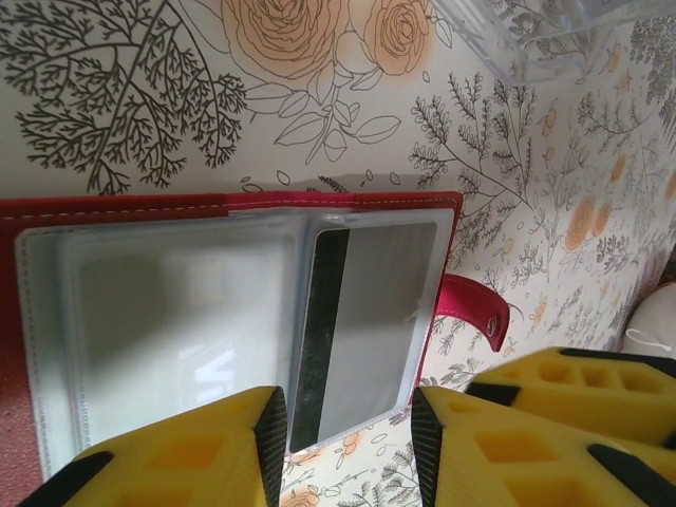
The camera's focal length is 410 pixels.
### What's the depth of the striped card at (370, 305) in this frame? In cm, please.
14.7 centimeters

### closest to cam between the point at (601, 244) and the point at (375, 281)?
the point at (375, 281)

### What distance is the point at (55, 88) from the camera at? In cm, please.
8.1 centimeters

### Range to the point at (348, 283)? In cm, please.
13.7 centimeters

